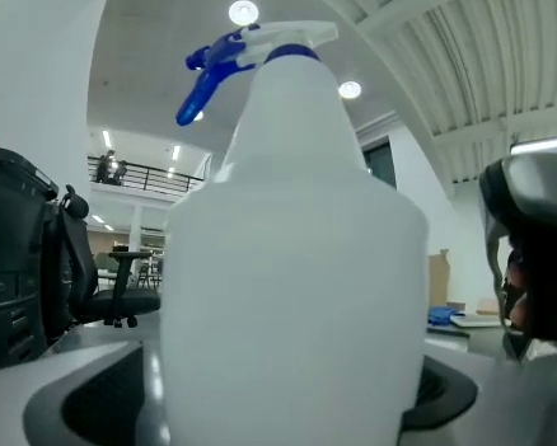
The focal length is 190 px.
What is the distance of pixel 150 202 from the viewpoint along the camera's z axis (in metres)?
4.61

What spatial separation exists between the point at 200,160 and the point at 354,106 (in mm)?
5435

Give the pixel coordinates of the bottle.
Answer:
[298,336]

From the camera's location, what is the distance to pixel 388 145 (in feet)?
16.14

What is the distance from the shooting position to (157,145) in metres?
5.89

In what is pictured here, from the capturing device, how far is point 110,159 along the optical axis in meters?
4.56

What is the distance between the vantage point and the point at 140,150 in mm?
5934

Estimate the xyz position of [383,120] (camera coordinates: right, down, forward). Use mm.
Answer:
(2710, -2755, 4513)

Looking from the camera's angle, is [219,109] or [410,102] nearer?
[410,102]

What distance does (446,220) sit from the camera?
3.26 meters

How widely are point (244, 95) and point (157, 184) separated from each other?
3.62m

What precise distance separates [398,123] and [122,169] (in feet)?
25.07

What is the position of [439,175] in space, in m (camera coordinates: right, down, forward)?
(2.596, -0.847, 2.634)

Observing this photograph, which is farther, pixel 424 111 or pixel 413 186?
pixel 413 186

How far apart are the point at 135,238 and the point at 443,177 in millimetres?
6865

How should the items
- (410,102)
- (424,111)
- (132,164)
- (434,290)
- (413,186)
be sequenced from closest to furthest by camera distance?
(410,102)
(424,111)
(434,290)
(413,186)
(132,164)

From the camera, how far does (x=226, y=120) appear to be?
18.254 ft

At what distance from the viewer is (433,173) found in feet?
11.86
